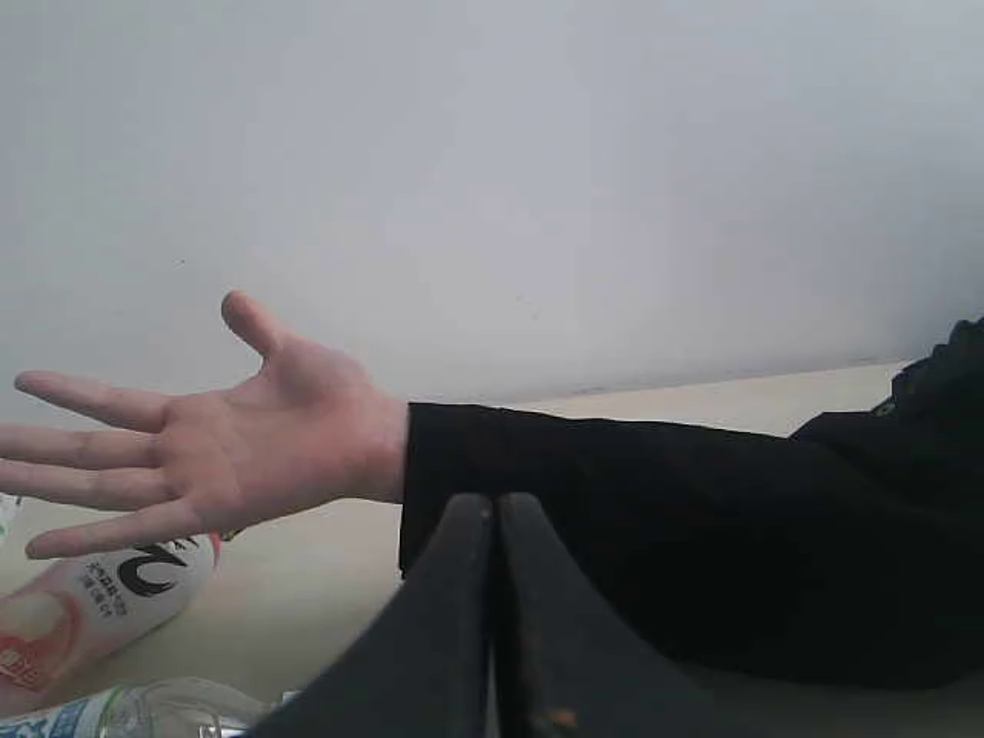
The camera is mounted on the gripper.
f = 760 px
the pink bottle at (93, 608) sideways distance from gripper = 8 inches to the left
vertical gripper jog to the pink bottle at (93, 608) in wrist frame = 8 inches down
